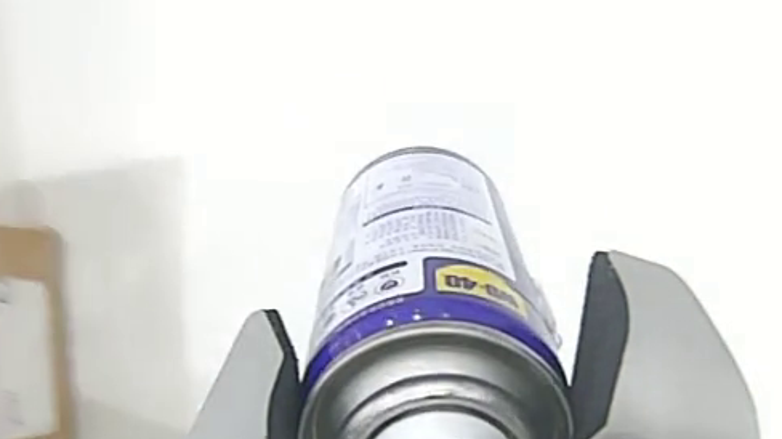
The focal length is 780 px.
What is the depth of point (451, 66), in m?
0.356
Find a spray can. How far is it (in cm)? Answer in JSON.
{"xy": [435, 438], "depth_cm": 9.6}
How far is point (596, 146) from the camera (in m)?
0.346
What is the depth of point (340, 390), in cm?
10.1
